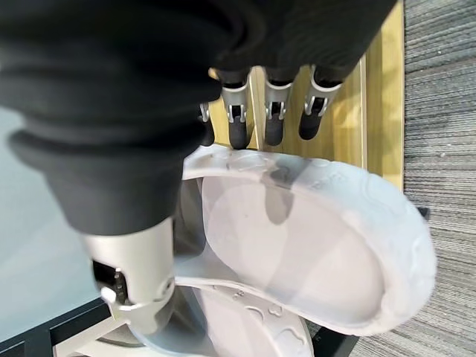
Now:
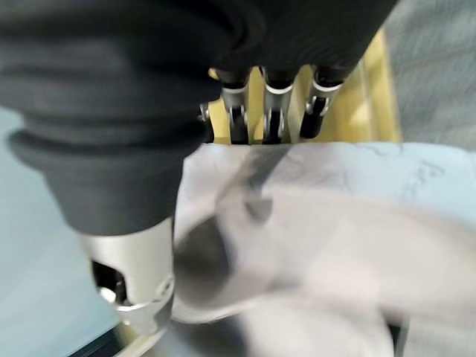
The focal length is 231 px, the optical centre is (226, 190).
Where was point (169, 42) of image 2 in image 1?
on the gripper
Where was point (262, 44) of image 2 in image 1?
on the gripper
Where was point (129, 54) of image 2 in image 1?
on the gripper
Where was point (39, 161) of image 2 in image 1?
on the gripper
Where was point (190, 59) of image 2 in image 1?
on the gripper
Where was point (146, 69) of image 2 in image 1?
on the gripper
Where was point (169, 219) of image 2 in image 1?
on the gripper
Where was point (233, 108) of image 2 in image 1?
on the gripper
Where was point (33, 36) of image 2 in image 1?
on the gripper
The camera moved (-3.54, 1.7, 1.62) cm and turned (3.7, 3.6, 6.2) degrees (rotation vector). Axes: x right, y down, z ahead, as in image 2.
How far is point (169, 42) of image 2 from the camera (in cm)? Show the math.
In image 1: it moves with the camera, so can't triangulate
Depth ≈ 4.1 cm
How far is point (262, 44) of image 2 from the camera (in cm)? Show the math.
In image 1: it moves with the camera, so can't triangulate
Depth ≈ 6.5 cm
